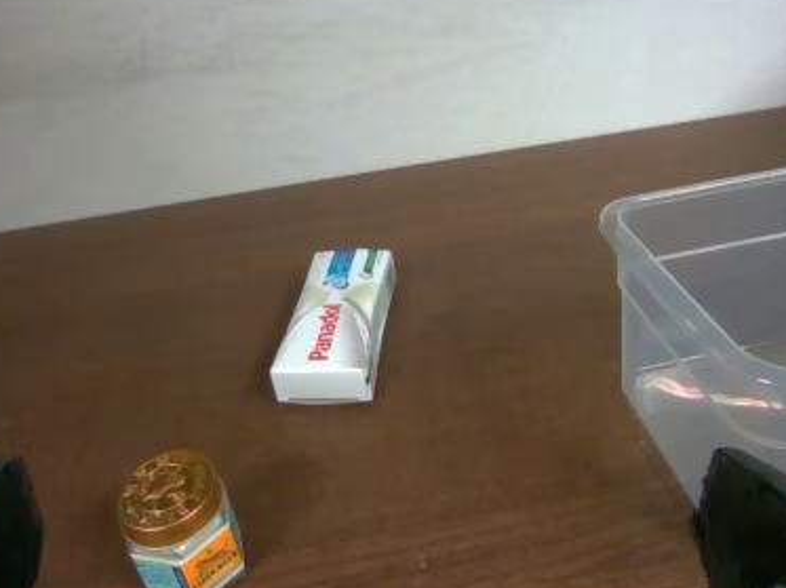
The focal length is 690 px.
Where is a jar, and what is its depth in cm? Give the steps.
Position in the image: (178, 521)
Endpoints: (130, 549), (233, 512)
Apparent size = sqrt((233 - 130)^2 + (549 - 512)^2) = 109 px
True size ≈ 3.9 cm
Depth = focal length * true size / apparent size = 690 * 3.9 / 109 = 24.7 cm
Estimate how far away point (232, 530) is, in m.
0.269
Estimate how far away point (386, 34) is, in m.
0.568
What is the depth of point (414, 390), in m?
0.364
